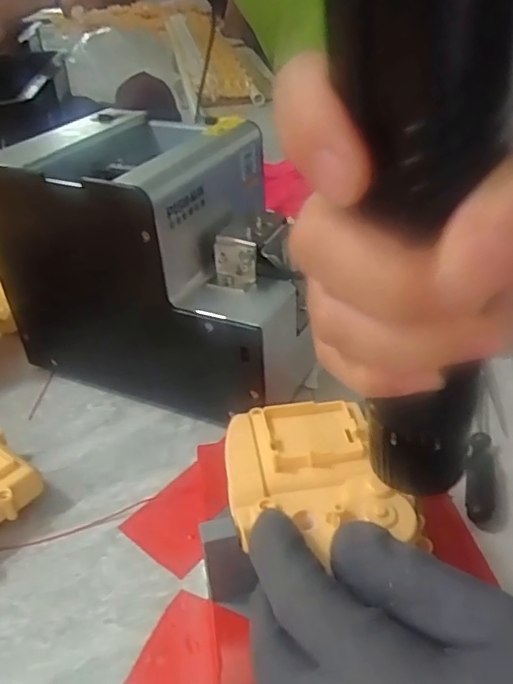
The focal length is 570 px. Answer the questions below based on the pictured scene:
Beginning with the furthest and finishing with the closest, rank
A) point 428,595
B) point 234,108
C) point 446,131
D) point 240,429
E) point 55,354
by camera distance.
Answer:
point 234,108
point 55,354
point 240,429
point 428,595
point 446,131

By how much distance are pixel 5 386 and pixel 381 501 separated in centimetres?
28.8

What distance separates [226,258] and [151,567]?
6.73 inches

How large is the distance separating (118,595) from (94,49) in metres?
1.175

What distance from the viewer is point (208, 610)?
0.252 metres

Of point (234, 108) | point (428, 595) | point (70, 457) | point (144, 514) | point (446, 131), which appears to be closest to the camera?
point (446, 131)

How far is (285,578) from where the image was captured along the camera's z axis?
0.179 metres

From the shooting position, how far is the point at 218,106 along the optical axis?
3.256ft

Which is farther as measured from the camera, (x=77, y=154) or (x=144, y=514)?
(x=77, y=154)

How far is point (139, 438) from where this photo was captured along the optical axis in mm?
344

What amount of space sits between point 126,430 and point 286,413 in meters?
0.127

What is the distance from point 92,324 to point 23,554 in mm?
171

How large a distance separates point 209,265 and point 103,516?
0.500 feet

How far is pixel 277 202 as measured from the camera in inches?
24.42

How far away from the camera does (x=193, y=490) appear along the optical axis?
1.006 feet

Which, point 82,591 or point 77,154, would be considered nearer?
point 82,591

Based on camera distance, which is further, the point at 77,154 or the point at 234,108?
the point at 234,108

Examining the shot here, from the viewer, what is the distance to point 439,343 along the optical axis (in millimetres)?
143

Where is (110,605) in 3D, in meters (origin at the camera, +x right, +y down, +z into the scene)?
(-0.067, 0.120, 0.258)

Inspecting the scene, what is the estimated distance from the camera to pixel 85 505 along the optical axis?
1.005 feet

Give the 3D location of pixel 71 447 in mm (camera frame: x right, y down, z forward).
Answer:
(-112, 64, 345)

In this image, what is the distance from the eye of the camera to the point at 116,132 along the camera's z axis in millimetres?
370

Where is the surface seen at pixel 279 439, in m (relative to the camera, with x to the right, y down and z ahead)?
(0.010, 0.044, 0.257)
